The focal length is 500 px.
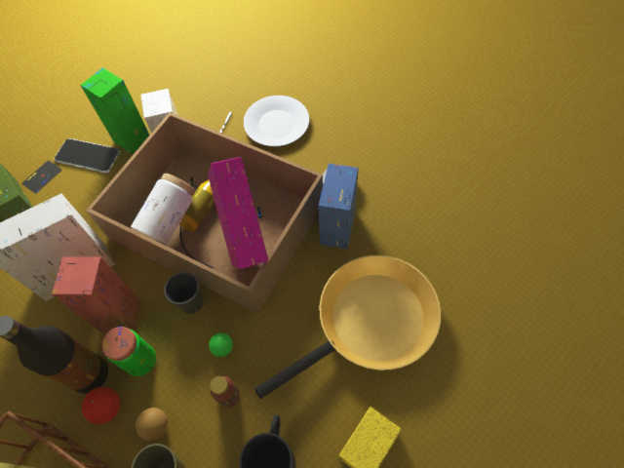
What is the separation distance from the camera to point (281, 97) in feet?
4.31

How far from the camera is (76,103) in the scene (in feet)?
4.44

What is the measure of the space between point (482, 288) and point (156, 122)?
829 mm

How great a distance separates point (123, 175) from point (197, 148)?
207 mm

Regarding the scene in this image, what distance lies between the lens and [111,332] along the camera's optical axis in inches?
35.70

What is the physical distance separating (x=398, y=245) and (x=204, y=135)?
1.677ft

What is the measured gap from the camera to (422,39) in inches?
56.20

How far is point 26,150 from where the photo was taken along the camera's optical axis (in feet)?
4.20

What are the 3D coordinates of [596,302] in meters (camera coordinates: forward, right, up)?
(1.036, 0.587, -0.142)

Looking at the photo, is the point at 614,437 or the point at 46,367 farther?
the point at 614,437

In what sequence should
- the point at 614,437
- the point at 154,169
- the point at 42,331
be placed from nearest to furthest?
the point at 42,331 < the point at 614,437 < the point at 154,169

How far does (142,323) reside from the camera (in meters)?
1.05

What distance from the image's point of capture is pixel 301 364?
36.89 inches

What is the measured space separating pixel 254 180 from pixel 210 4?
68.2 cm

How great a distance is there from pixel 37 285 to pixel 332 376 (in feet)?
2.06

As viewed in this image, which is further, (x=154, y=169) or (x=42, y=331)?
(x=154, y=169)

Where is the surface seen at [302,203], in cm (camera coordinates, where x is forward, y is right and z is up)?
(103.4, -1.9, 6.3)

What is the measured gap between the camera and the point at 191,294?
1.07 meters

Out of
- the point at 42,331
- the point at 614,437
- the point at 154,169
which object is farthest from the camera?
the point at 154,169

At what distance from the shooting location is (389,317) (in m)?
1.03

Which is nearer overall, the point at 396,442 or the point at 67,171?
the point at 396,442

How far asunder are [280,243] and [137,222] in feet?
0.99

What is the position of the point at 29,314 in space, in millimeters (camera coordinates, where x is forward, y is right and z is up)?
(1065, -599, -171)
